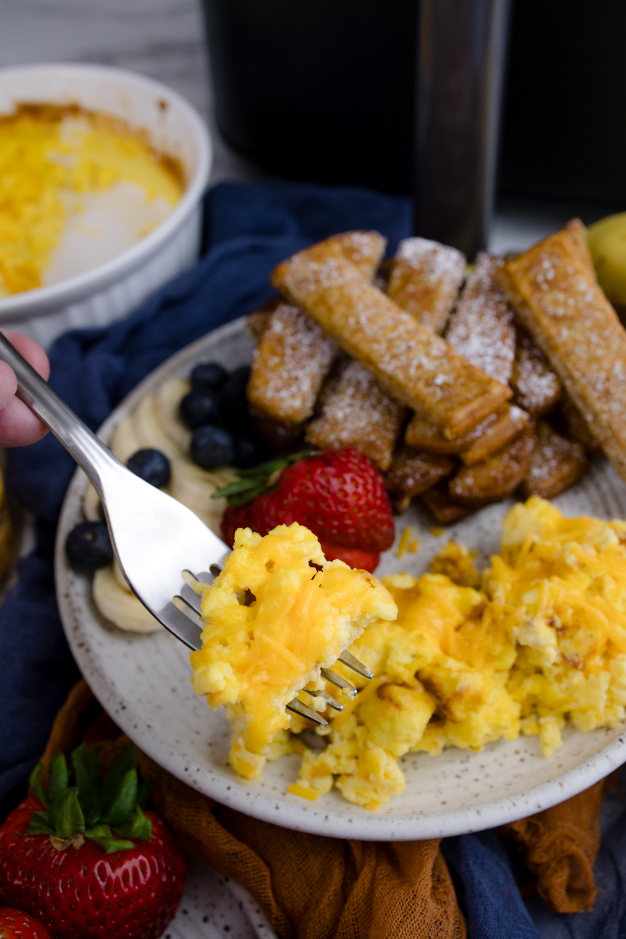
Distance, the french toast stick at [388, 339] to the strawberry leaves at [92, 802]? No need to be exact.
171mm.

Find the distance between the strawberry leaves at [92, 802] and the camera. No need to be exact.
300mm.

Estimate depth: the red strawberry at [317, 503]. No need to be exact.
316mm.

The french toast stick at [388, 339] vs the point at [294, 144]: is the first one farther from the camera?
No.

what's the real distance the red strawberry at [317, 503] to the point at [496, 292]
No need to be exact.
115mm.

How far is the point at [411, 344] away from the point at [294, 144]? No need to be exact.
175mm.

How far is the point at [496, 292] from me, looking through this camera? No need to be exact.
378mm.

